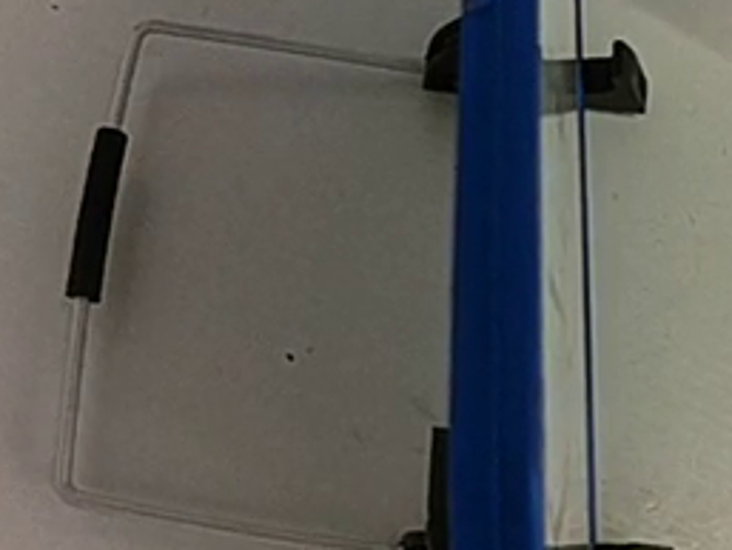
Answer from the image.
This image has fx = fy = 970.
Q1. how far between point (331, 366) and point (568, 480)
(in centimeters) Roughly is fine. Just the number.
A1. 8

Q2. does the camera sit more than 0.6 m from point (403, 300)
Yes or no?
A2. no

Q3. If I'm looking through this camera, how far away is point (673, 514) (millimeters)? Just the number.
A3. 272

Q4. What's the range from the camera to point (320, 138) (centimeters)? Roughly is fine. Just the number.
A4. 32

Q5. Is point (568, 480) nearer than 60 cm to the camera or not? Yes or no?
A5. yes

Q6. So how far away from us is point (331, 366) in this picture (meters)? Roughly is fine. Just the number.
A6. 0.29

